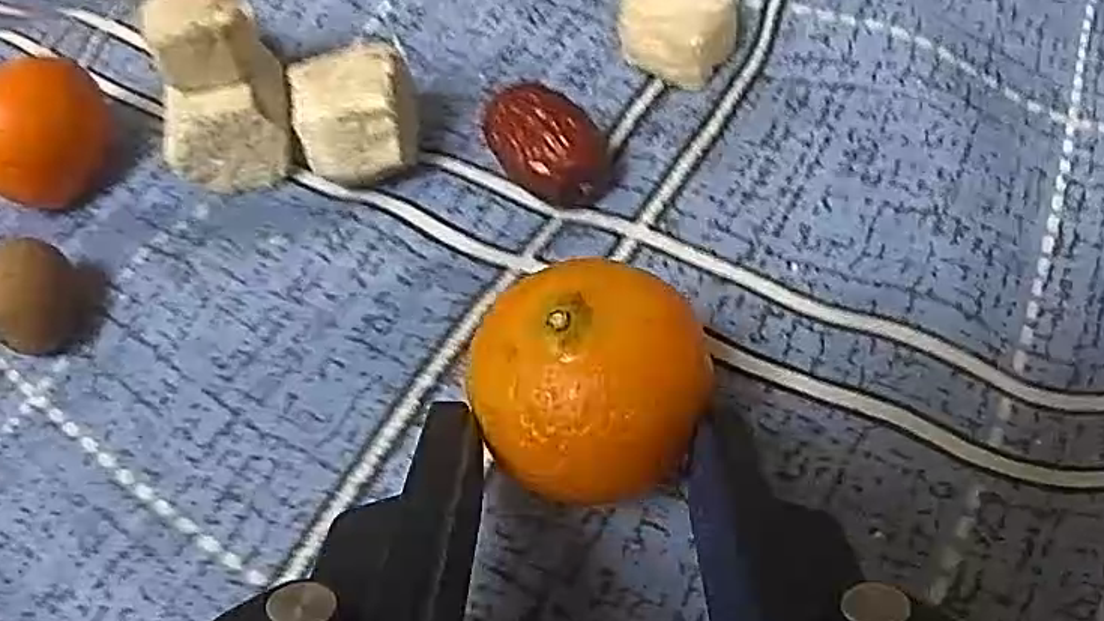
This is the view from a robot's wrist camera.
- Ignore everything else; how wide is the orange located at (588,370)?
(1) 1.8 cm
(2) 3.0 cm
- (2)
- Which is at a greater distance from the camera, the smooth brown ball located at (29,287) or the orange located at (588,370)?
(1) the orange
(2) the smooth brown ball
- (2)
